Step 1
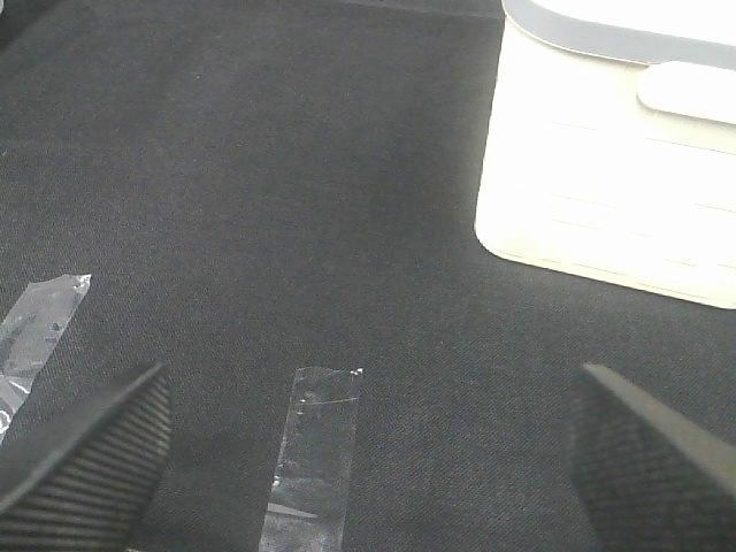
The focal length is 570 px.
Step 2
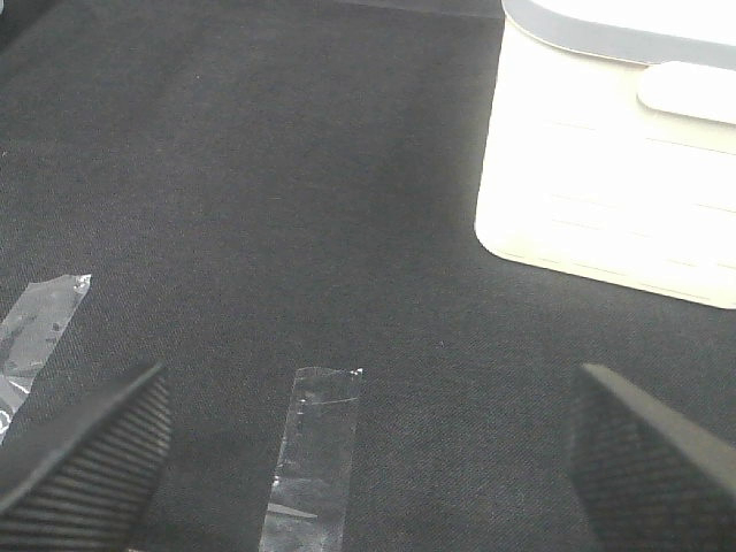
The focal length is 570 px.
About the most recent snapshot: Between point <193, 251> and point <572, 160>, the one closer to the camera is point <572, 160>.
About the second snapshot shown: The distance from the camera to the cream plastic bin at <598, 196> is 0.328 m.
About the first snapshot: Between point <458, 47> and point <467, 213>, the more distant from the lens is point <458, 47>.
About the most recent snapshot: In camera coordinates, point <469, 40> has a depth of 0.611 m.
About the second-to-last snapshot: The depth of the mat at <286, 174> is 0.476 m.
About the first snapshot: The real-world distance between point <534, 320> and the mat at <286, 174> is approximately 0.228 m.
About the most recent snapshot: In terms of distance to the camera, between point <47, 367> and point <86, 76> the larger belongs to point <86, 76>.
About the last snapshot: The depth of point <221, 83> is 0.554 m.
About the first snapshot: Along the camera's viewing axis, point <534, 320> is 0.387 m out.
